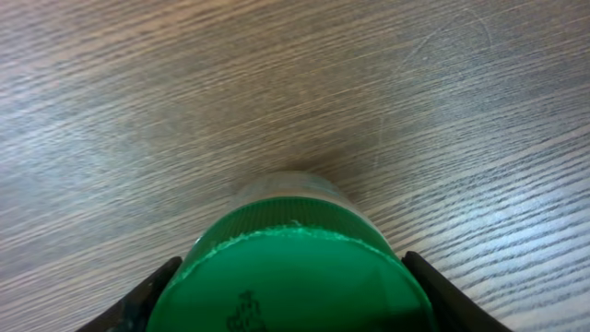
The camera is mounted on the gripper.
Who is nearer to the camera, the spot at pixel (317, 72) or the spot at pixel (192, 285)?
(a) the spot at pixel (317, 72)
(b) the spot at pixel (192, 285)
b

